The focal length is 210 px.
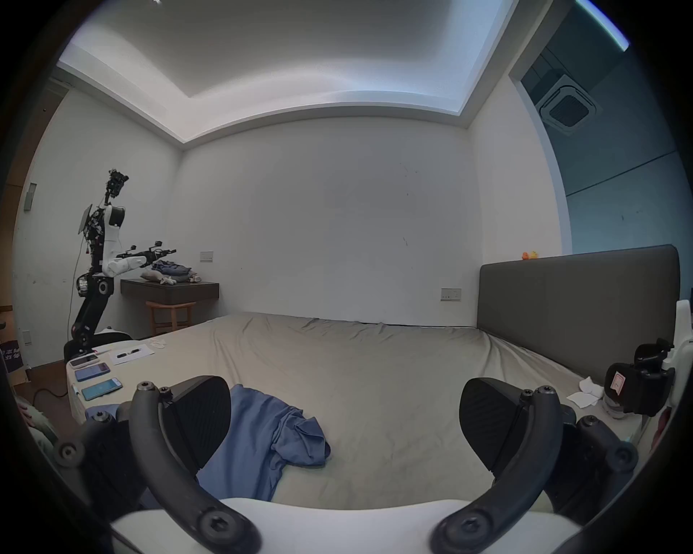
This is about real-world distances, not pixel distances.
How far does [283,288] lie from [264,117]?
5.543 feet

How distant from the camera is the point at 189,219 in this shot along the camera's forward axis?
5.610 ft

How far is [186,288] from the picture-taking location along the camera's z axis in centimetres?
126.9

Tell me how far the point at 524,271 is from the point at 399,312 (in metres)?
0.934

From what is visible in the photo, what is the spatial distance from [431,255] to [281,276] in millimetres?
1200

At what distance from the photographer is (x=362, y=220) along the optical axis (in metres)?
1.550

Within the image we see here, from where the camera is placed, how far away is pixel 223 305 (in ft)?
5.473

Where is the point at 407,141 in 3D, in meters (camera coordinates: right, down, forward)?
(0.535, -1.209, 1.510)

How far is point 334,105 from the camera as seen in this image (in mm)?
1426

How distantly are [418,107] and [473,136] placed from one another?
0.577 m

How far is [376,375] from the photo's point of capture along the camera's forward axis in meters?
0.711

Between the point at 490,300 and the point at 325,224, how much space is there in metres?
1.374

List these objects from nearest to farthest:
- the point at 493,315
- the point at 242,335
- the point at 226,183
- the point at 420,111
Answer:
the point at 242,335 → the point at 493,315 → the point at 420,111 → the point at 226,183

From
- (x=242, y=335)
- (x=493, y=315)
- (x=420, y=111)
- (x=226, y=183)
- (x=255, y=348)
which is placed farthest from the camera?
(x=226, y=183)

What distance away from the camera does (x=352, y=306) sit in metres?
1.560

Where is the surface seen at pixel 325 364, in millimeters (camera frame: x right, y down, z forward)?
(-88, 354, 796)

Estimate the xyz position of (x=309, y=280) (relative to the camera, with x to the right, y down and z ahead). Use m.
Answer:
(-0.291, 0.015, 1.589)

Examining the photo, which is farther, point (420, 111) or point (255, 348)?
point (420, 111)

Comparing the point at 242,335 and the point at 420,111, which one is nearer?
the point at 242,335

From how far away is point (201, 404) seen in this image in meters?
0.057

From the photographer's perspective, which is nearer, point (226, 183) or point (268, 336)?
point (268, 336)

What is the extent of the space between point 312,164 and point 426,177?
976mm

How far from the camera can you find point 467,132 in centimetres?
145.0
